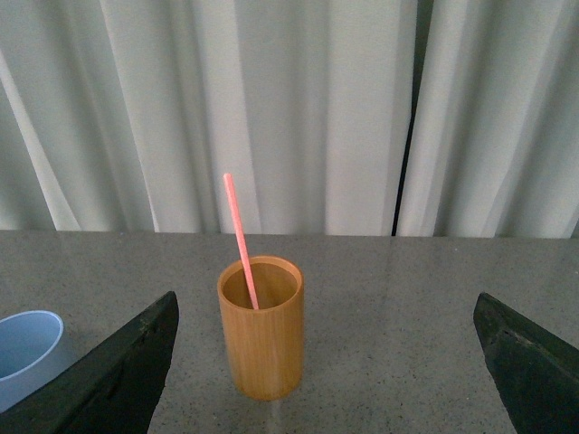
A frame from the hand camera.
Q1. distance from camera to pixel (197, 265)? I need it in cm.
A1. about 57.5 centimeters

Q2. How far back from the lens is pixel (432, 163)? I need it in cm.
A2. about 56.6 centimeters

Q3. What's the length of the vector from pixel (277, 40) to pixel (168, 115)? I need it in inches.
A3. about 7.9 inches

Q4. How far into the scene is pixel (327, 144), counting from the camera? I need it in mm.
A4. about 572 millimeters

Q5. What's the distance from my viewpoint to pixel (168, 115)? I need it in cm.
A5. about 55.4 centimeters

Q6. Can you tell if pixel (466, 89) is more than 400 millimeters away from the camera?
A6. yes

